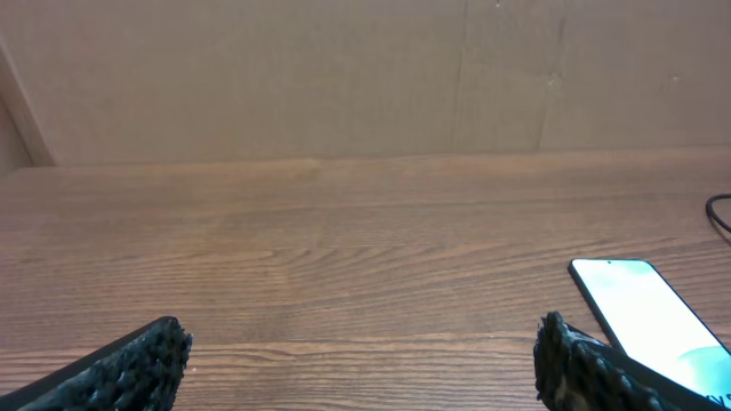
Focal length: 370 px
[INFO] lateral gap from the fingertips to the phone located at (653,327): 22.8 cm right.
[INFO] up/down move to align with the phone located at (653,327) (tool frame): 14.2 cm down.
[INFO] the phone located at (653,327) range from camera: 29.1 cm.
